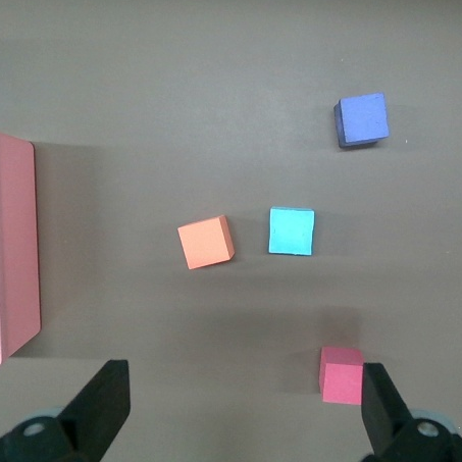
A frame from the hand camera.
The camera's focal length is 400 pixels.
Give your best guess for how wide the blue block seen at x=291, y=224 is. [m] 0.057
